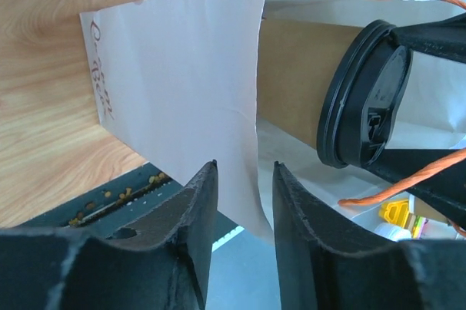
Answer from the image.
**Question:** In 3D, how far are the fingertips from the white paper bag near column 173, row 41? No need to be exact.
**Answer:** About 3 in straight-line.

